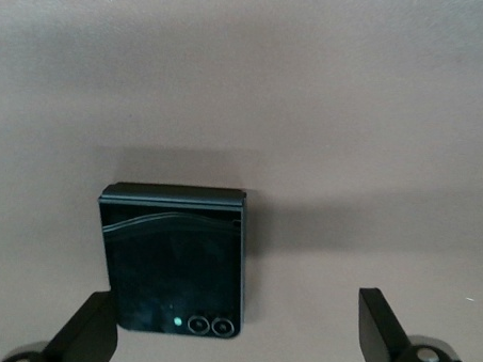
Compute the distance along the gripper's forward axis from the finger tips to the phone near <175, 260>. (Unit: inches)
approx. 1.8in
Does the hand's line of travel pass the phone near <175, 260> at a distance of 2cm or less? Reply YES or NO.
NO
